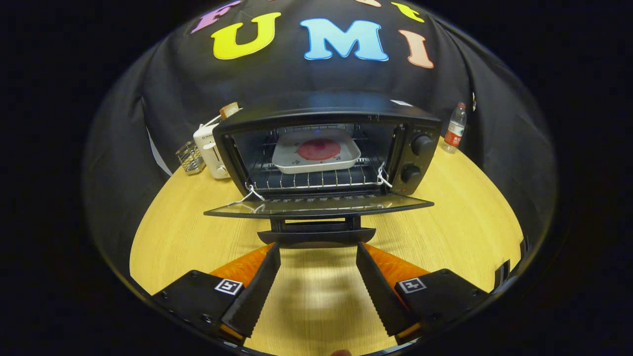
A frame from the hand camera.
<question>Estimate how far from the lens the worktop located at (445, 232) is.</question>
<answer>217 mm</answer>
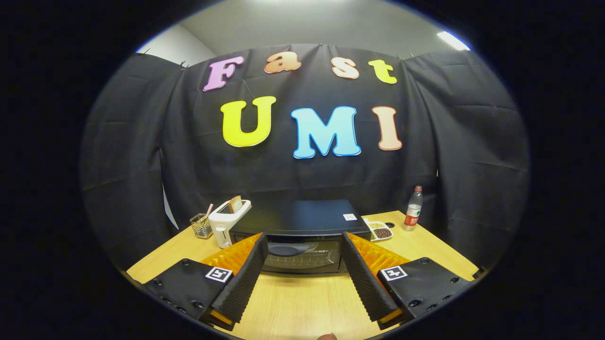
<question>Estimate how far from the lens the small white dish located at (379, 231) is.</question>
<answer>508 mm</answer>
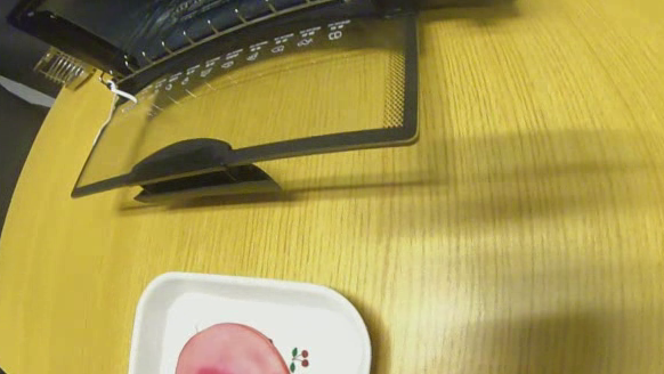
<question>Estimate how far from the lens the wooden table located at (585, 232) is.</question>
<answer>138 mm</answer>
